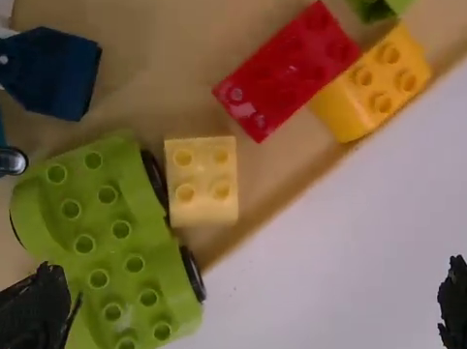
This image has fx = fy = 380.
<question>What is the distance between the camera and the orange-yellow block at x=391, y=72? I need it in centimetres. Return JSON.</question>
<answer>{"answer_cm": 18.2}</answer>
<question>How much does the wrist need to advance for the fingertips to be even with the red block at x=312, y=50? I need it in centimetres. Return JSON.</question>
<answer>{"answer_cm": 10.5}</answer>
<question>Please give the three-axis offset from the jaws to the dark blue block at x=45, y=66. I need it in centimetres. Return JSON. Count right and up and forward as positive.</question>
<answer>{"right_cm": -7.8, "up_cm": 3.9, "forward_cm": 7.1}</answer>
